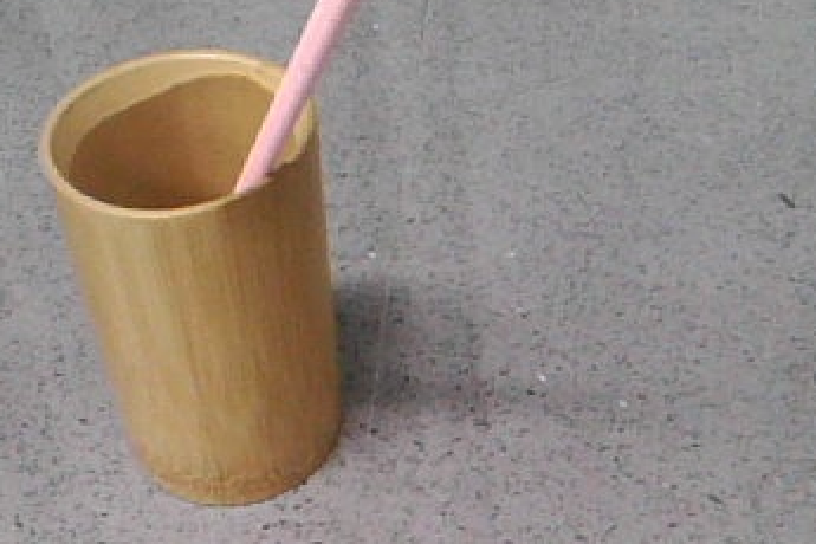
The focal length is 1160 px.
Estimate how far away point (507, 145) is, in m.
0.54
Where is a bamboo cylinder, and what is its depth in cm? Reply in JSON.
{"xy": [204, 280], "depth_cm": 32.5}
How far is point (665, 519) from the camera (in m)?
0.40
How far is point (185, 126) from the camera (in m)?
0.37
